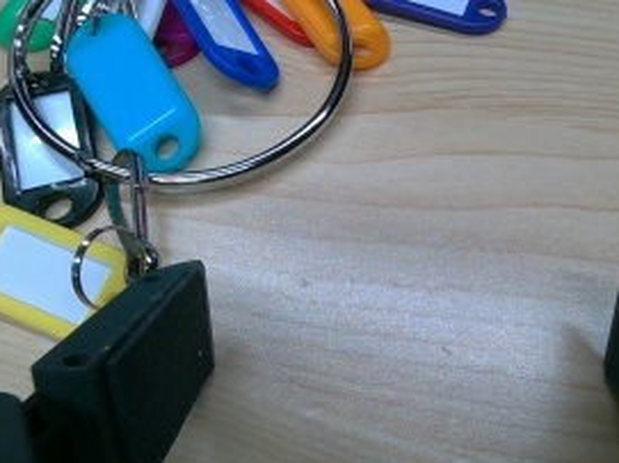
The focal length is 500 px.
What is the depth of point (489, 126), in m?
0.132
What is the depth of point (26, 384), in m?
0.100
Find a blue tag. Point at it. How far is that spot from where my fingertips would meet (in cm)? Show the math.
Where the fingertips would meet: pixel (408, 311), depth ≈ 11.2 cm
Blue tag: pixel (142, 108), depth ≈ 12.0 cm
Forward = object depth - fingertip depth = 12.0 - 11.2 = 0.8 cm
Right of the fingertips ≈ -6.4 cm
Down from the fingertips ≈ -4.9 cm
Straight-line distance = √(forward² + right² + down²) = √(0.8² + (-6.4)² + (-4.9)²) = 8.1 cm
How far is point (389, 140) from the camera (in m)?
0.129
